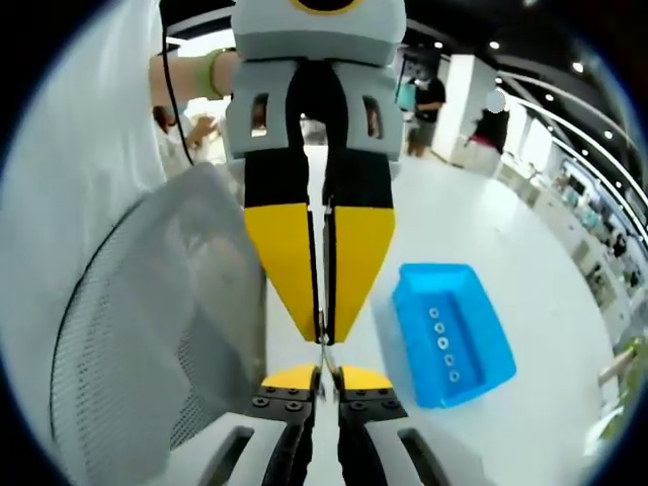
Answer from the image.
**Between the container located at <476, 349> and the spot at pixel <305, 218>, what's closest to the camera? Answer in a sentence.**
Weighing the container located at <476, 349> against the spot at pixel <305, 218> for camera distance, the nearer is the spot at pixel <305, 218>.

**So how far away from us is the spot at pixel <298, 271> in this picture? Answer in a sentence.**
Relative to the camera, the spot at pixel <298, 271> sits at a depth of 7.0 cm.

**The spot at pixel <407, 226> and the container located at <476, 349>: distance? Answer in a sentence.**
The container located at <476, 349> lies at a distance from the spot at pixel <407, 226> of about 25.8 cm.

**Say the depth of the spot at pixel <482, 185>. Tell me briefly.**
The spot at pixel <482, 185> sits 69.2 cm from the camera.

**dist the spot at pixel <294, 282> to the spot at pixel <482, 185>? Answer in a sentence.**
Measured in 3D, the distance from the spot at pixel <294, 282> to the spot at pixel <482, 185> is 96.9 cm.

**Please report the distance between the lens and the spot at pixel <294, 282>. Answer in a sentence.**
Measured from the camera, the spot at pixel <294, 282> is 7.2 cm away.

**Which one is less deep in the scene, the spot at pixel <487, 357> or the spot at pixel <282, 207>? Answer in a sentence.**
Of the spot at pixel <487, 357> and the spot at pixel <282, 207>, the shallower in depth is the spot at pixel <282, 207>.

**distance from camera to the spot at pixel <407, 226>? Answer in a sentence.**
The spot at pixel <407, 226> has a depth from the camera of 39.0 cm.

